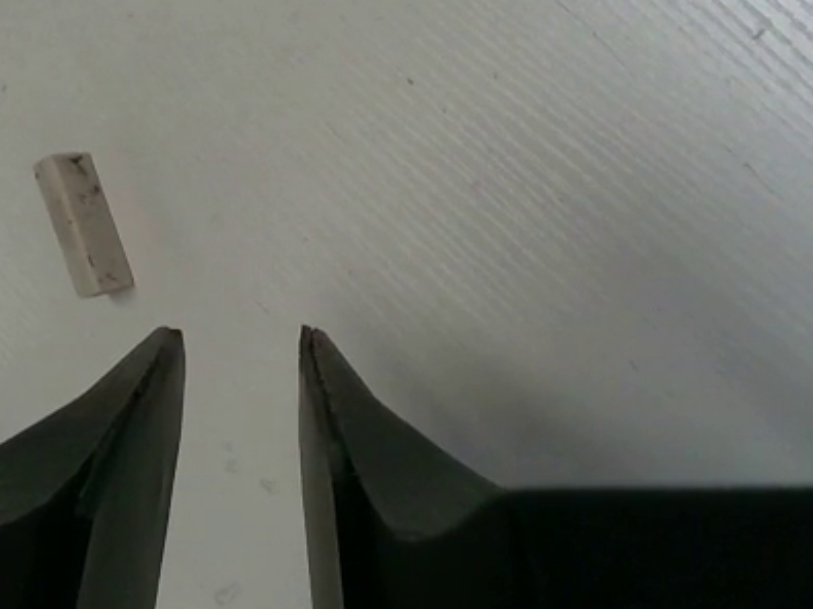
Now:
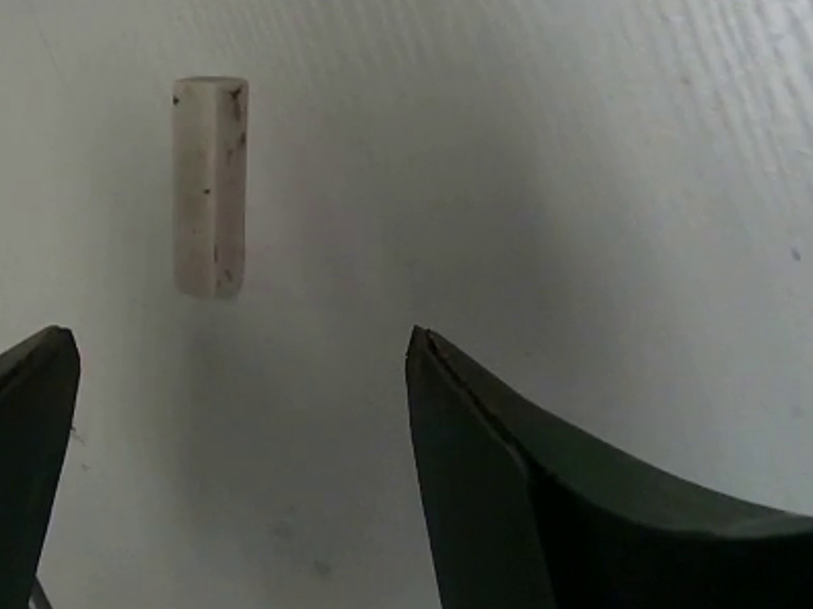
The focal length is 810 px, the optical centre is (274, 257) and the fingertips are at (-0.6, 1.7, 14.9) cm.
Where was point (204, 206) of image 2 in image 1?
[72, 230]
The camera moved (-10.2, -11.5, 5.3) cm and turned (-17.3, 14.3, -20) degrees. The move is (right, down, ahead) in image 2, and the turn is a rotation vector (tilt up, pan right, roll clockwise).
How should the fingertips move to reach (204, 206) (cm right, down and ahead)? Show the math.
Same point in image 1: (72, 230)
Lens distortion: small
Without the rotation = (72, 230) rotated by (17.3, -14.3, 20) degrees = (-111, -160)
Disparity in y = -160 - 206 = -366 px
Pixels from centre = -160 - 257 = -417 px
Depth = (focal length * move down - pixels from centre * move ahead) / disparity = (810 * (-11.5) - (-417) * 5.3) / (-366) = (-9315 - (-2210.1)) / (-366) = -7104.9 / (-366) = 19.4 cm
Right of the camera = (x - centre x) * depth / focal length = (204 - 274) * 19.4 / 810 = -1.7 cm
Down from the camera = (y - centre y) * depth / focal length = (206 - 257) * 19.4 / 810 = -1.2 cm
From the fingertips = (right, down, depth) - fingertips = (-1.7, -1.2, 19.4) - (-0.6, 1.7, 14.9) = (-1.1, -2.9, 4.5) cm
Between the fingers? no
